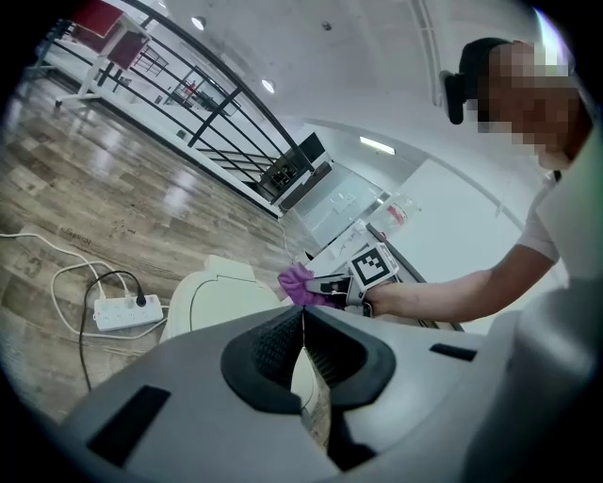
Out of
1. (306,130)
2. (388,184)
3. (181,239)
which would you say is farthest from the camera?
(306,130)

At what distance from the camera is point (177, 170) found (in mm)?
952

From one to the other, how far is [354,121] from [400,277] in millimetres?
2885

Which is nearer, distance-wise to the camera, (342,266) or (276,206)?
(342,266)

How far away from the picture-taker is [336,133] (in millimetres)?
4038

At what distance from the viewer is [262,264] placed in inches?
43.31

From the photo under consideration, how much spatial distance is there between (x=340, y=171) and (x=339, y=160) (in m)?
0.448

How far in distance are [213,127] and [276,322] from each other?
77.74 inches

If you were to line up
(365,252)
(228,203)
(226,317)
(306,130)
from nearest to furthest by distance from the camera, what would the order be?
(226,317) < (365,252) < (228,203) < (306,130)

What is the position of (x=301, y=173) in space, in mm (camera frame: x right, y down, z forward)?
(-2, -1029, 2199)

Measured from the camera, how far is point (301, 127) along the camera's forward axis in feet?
12.511

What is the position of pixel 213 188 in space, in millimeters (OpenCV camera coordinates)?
(-924, -505, 1310)

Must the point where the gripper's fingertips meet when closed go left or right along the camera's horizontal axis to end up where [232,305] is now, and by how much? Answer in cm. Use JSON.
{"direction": "left", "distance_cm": 11.6}

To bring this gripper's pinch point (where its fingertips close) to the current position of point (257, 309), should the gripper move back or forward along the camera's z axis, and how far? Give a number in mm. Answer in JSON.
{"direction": "forward", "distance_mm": 120}

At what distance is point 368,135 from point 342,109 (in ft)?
3.770

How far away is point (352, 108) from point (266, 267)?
11.146 ft

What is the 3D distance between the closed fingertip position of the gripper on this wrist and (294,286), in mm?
232

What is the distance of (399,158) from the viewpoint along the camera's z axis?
2934mm

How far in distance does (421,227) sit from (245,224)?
1699 millimetres

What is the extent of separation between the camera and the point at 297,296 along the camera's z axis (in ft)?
1.059

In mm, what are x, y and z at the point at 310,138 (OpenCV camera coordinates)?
(273, -3218, 4130)

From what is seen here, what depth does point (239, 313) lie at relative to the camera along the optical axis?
19.6 cm

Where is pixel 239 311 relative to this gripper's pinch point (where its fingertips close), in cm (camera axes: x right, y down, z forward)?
(-10.6, 6.5, 8.9)

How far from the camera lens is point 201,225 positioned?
0.821 metres

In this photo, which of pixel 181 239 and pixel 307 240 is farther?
pixel 307 240

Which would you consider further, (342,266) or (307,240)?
(307,240)

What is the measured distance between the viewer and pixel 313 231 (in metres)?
4.235
